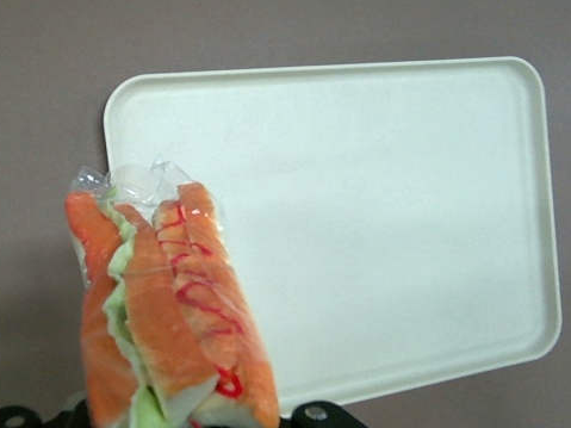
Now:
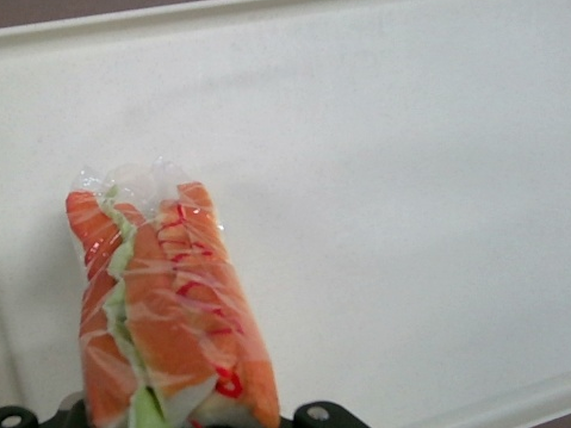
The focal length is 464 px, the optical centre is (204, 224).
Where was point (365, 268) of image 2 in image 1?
[370, 250]
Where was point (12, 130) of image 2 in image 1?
[155, 137]
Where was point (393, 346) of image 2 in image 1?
[387, 307]
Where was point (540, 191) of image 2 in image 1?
[490, 210]
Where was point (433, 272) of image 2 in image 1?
[416, 258]
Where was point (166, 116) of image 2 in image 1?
[250, 137]
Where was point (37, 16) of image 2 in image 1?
[177, 67]
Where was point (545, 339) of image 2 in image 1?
[491, 314]
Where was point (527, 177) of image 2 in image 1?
[481, 199]
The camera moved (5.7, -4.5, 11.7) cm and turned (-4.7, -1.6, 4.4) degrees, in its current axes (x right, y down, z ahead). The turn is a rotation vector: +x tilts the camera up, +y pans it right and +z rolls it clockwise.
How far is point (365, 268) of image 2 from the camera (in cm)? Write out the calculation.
In image 1: (370, 250)
Lens distortion: small
Corrected for the turn = (370, 250) rotated by (4.7, 1.6, -4.4) degrees = (385, 199)
Parallax in y = 199 - 268 = -69 px
Pixels from centre = 199 - 224 = -25 px
Depth = (focal length × move down - pixels from centre × move ahead) / parallax = (464 × (-4.5) - (-25) × 11.7) / (-69) = (-2088 - (-292.5)) / (-69) = -1795.5 / (-69) = 26.0 cm
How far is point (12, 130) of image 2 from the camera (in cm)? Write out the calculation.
In image 1: (155, 137)
Lens distortion: small
Corrected for the turn = (155, 137) rotated by (4.7, 1.6, -4.4) degrees = (159, 101)
Parallax in x = 159 - 12 = 147 px
Pixels from centre = 159 - 204 = -45 px
Depth = (focal length × move right - pixels from centre × move ahead) / parallax = (464 × 5.7 - (-45) × 11.7) / 147 = (2644.8 - (-526.5)) / 147 = 3171.3 / 147 = 21.6 cm
